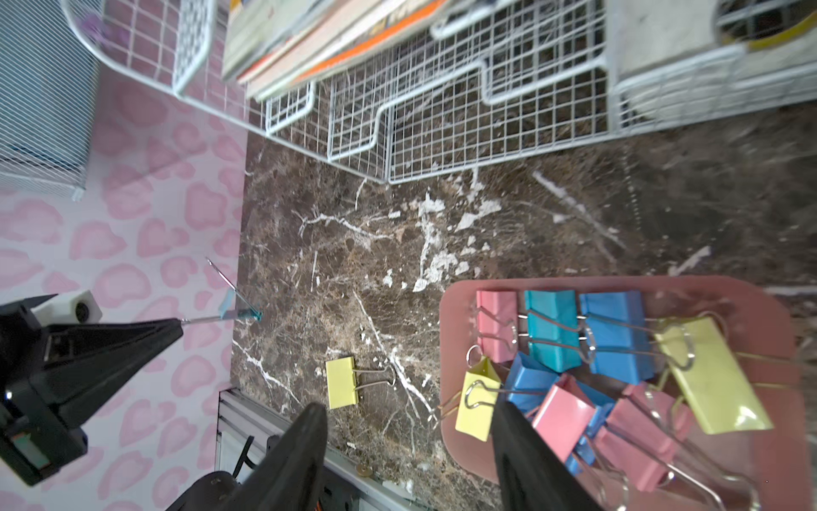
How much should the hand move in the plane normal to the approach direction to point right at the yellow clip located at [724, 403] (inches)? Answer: It's 6.3in right and 1.5in down in the gripper's frame.
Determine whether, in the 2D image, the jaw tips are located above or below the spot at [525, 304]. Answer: In the 2D image, the jaw tips are below the spot at [525, 304].
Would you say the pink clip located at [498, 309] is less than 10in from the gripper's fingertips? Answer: Yes
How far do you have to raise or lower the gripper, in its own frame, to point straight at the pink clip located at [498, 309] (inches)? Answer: The up/down move of the end effector in its own frame that lines it up with the pink clip located at [498, 309] is 1.8in down.
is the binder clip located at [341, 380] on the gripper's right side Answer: No
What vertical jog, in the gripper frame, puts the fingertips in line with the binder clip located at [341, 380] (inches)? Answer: Move 7.4in down.
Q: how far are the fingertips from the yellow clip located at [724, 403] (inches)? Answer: The yellow clip located at [724, 403] is 6.6in away.
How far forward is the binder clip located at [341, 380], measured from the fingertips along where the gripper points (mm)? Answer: 181mm ahead.
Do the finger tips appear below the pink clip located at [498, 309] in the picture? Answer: Yes.
